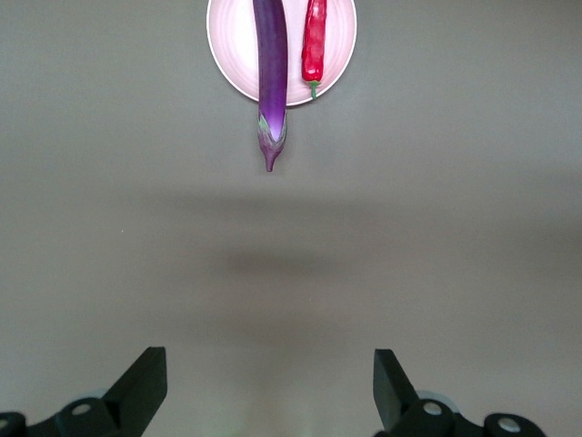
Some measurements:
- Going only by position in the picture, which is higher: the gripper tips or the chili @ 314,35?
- The chili @ 314,35
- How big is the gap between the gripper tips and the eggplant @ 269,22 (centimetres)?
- About 42.1 centimetres
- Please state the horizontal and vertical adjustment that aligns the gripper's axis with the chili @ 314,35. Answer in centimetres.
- 3.6 centimetres right, 27.8 centimetres up
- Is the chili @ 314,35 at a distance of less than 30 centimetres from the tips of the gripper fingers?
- Nope
